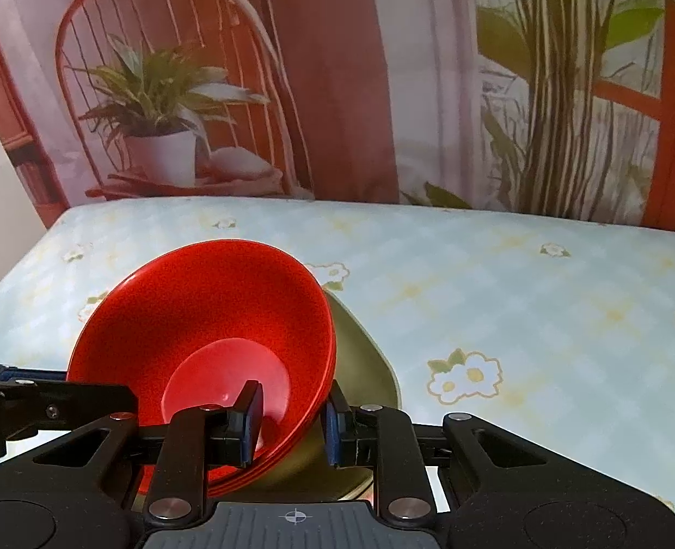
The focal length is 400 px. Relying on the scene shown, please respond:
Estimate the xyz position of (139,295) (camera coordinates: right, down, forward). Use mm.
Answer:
(-89, 9, 168)

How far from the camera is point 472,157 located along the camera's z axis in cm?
41.2

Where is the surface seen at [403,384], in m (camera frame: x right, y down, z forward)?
(0.041, 0.065, 0.237)

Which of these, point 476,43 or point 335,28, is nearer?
point 476,43

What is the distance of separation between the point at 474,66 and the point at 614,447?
34.0cm

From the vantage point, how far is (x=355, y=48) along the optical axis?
0.373 meters

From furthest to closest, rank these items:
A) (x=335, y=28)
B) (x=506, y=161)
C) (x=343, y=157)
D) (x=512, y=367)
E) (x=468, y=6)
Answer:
(x=343, y=157), (x=506, y=161), (x=335, y=28), (x=468, y=6), (x=512, y=367)

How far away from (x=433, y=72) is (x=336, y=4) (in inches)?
4.63

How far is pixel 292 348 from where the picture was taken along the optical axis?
16.8 cm

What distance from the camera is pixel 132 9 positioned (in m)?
0.392

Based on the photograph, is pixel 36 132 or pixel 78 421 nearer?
pixel 78 421

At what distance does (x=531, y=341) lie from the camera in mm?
246

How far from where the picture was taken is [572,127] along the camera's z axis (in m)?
0.340

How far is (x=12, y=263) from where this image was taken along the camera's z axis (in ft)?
2.919

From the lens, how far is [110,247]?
416 millimetres

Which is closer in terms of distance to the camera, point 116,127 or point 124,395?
point 124,395

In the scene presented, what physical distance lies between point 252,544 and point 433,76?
413mm

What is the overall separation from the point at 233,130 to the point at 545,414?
46.3 cm

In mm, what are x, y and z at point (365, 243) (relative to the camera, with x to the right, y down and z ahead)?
(24, -27, 351)

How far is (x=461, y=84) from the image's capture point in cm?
36.2

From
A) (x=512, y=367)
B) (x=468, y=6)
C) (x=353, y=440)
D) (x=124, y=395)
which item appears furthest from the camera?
(x=468, y=6)

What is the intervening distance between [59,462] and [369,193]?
18.36 inches

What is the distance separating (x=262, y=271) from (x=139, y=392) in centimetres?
7.8
